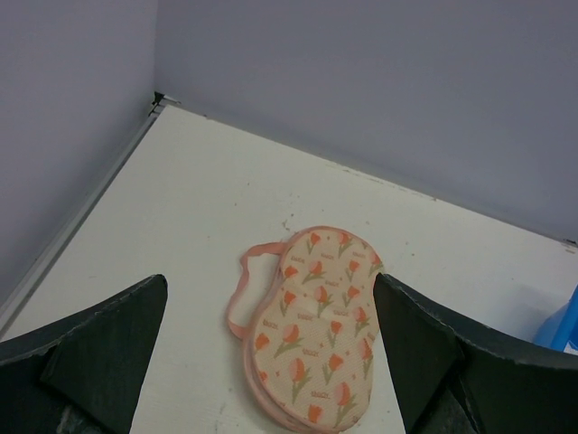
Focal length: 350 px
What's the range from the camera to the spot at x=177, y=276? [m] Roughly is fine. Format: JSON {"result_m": 0.51}
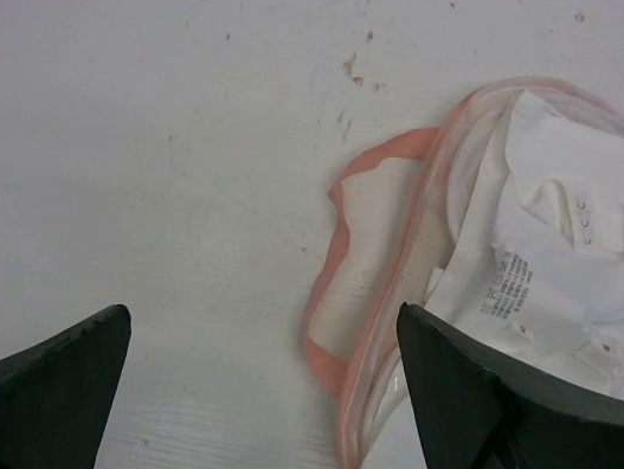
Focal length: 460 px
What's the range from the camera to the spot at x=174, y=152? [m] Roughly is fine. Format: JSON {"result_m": 0.32}
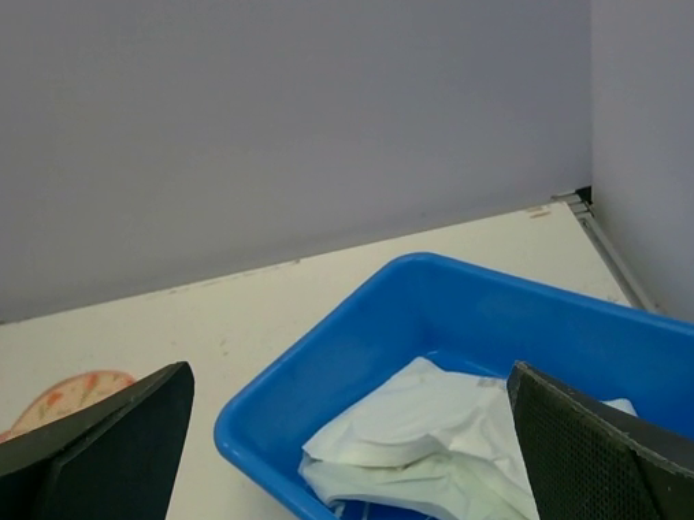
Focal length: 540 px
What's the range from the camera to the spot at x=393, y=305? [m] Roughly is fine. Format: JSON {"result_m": 0.61}
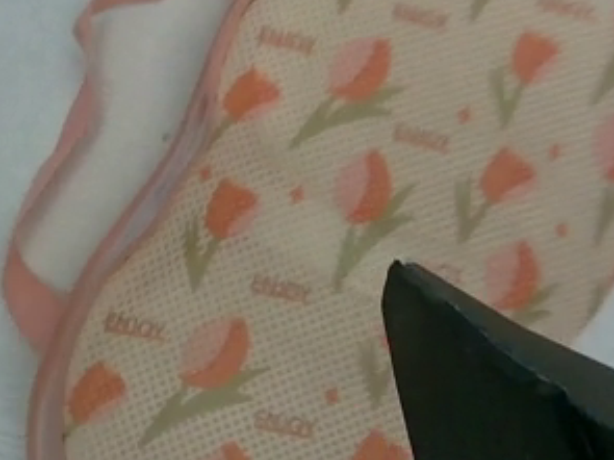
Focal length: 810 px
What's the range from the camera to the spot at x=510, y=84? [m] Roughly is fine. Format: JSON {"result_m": 0.33}
